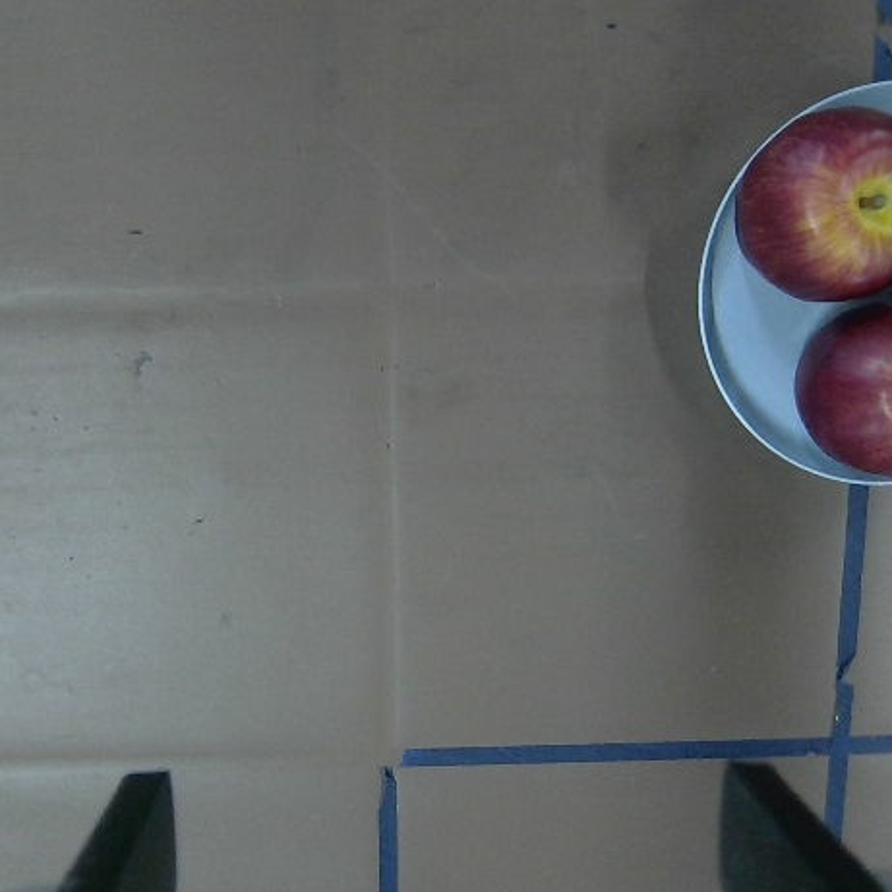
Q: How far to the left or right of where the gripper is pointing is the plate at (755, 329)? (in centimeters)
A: right 16.5
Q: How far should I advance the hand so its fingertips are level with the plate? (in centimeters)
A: 27.6
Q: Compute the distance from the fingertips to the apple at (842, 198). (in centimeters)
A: 30.7
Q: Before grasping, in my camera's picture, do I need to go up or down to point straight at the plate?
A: up
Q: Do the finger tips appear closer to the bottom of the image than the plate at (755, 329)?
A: yes
